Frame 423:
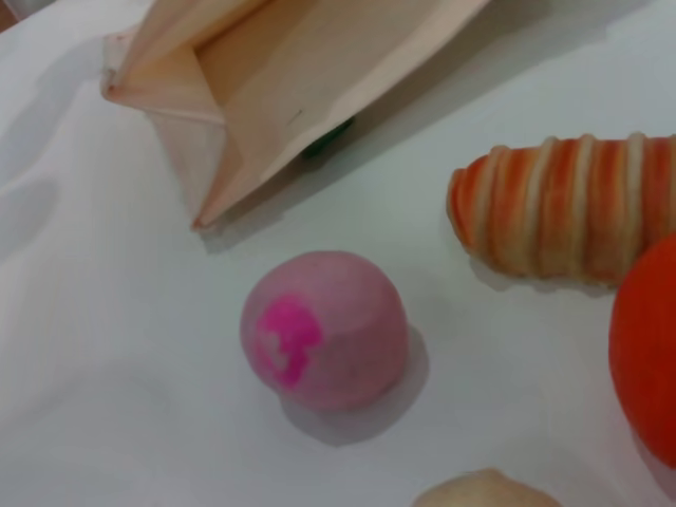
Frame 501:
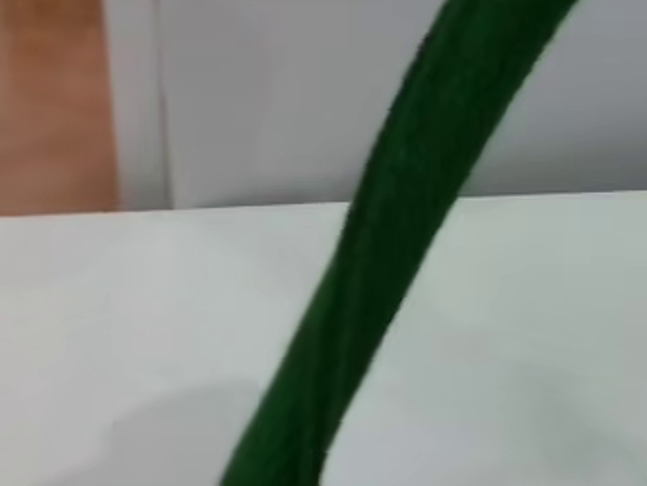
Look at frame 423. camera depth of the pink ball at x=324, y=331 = 22 cm
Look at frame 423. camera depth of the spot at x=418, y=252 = 30 cm
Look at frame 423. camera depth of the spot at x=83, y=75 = 56 cm
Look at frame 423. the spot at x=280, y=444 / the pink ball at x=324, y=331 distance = 6 cm
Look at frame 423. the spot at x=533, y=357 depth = 24 cm
